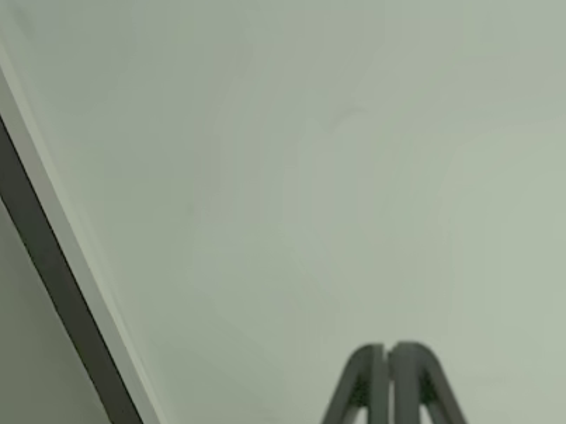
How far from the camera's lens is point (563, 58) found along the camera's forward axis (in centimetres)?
58.3

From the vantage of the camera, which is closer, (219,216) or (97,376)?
(219,216)

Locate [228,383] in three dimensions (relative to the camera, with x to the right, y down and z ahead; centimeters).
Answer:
(-6.4, 20.6, 81.2)

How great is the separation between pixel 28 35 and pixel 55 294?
0.281m

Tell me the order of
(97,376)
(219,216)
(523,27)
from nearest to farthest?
(523,27) → (219,216) → (97,376)

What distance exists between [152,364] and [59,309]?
12.1cm

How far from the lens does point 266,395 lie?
80.8 cm

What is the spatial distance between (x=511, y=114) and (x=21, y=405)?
1.885ft

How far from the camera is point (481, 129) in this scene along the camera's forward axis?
0.624 meters

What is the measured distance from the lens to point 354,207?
0.682m

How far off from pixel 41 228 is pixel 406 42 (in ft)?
1.405

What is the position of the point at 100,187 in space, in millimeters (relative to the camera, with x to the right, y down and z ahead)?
(-182, -22, 736)

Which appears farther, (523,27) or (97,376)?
(97,376)

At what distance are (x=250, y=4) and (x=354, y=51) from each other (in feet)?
0.318

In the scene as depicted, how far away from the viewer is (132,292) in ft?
2.577

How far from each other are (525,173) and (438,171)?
81mm

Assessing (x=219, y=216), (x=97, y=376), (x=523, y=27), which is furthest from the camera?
(x=97, y=376)

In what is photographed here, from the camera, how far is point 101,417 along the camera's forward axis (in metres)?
0.859

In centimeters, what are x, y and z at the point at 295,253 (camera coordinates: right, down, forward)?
(1.5, 4.4, 71.8)

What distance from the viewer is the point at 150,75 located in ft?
2.211

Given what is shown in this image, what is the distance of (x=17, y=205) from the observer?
76.3 centimetres

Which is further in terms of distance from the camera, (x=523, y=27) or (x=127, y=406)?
(x=127, y=406)

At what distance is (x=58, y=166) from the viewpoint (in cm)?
73.7
